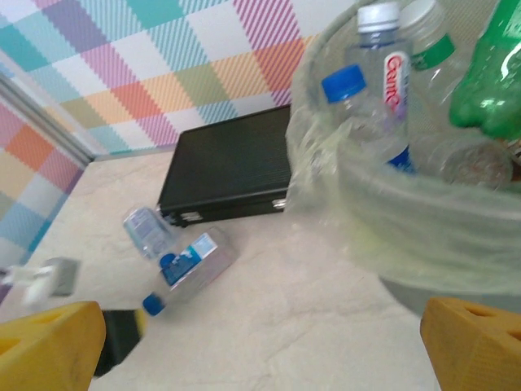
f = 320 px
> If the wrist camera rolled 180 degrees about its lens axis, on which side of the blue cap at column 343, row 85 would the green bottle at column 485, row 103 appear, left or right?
left
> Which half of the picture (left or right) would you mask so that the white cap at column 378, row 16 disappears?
right
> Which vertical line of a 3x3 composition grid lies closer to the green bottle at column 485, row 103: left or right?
right
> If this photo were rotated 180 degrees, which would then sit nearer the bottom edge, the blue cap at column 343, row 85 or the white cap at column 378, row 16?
the white cap
